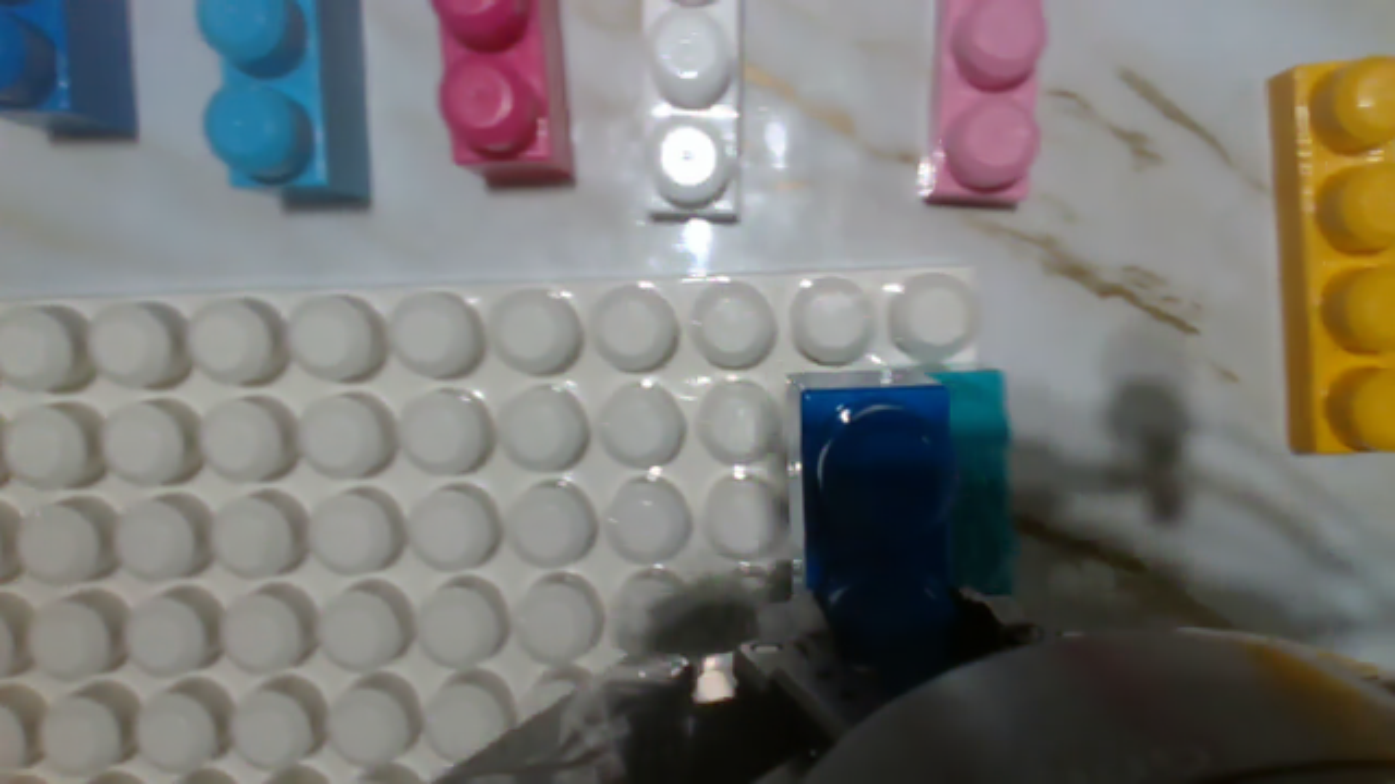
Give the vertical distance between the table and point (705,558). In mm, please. about 24 millimeters
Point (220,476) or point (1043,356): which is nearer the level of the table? point (1043,356)
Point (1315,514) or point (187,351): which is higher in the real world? point (187,351)
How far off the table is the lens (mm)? about 347 millimeters
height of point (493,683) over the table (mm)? about 25 millimeters
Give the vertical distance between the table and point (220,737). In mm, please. about 28 millimeters
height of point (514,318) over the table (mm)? about 38 millimeters
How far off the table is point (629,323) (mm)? about 40 millimeters
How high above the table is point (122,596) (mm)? about 23 millimeters
